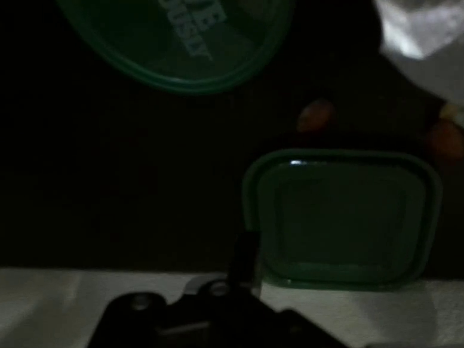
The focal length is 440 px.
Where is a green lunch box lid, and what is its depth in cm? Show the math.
Position in the image: (343, 204)
Edge pixels: (244, 216), (436, 222)
Size in pixels = √((436 - 244)² + (222 - 216)²) = 192 px
Real size ≈ 9.2 cm
Distance from the camera = focal length · real size / size in pixels = 440 · 9.2 / 192 = 21.1 cm
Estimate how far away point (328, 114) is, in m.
0.178
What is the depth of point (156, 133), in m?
0.192
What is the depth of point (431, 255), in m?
0.229
